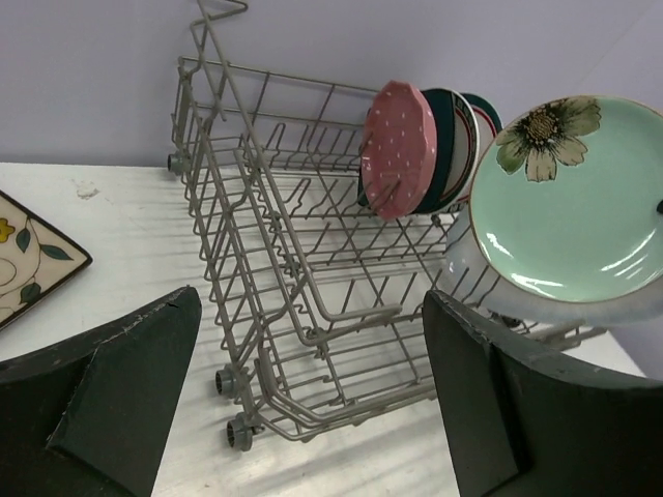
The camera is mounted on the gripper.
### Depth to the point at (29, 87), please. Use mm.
Close to 459 mm.

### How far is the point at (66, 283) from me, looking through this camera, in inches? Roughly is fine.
I'd say 17 in.

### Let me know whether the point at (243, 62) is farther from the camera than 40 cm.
yes

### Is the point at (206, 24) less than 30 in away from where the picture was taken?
yes

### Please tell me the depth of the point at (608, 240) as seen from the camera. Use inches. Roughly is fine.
That's 15 in.

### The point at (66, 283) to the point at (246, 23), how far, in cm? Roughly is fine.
That's roughly 37 cm.

